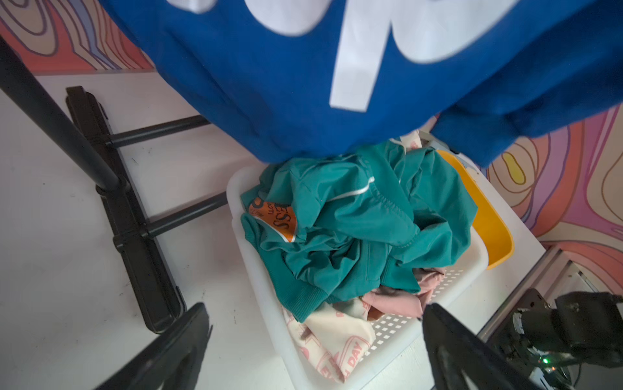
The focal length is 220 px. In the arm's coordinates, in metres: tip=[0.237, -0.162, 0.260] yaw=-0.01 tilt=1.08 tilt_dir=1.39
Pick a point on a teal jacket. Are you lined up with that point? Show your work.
Teal jacket: at (349, 220)
Spot straight below the gripper: (266, 331)
Gap right in the image ~ 0.063 m
Gap up in the image ~ 0.088 m
Image right, in the arm's axes = (cos(yaw), sin(yaw)) = (cos(-0.01), sin(-0.01)) = (1.000, -0.010)
Image up, in the arm's axes = (-sin(yaw), cos(yaw)) = (0.010, 1.000)
Move = gap right * image right + gap up * image up = 0.063 * (1.000, -0.010) + 0.088 * (0.010, 1.000) = (0.064, 0.087) m
New position = tip + move = (0.237, -0.162) + (0.064, 0.087) = (0.301, -0.075) m
Length of the move = sqrt(0.064**2 + 0.087**2) = 0.108 m
Lined up (within 0.02 m)? 0.108 >= 0.02, so no
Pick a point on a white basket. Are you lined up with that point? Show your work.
White basket: at (399, 329)
Spot straight below the gripper: (266, 331)
Gap right in the image ~ 0.153 m
Gap up in the image ~ 0.004 m
Image right, in the arm's axes = (cos(yaw), sin(yaw)) = (cos(-0.01), sin(-0.01)) = (1.000, -0.010)
Image up, in the arm's axes = (-sin(yaw), cos(yaw)) = (0.010, 1.000)
Move = gap right * image right + gap up * image up = 0.153 * (1.000, -0.010) + 0.004 * (0.010, 1.000) = (0.153, 0.002) m
New position = tip + move = (0.237, -0.162) + (0.153, 0.002) = (0.390, -0.160) m
Length of the move = sqrt(0.153**2 + 0.002**2) = 0.153 m
Lined up (within 0.02 m)? 0.153 >= 0.02, so no
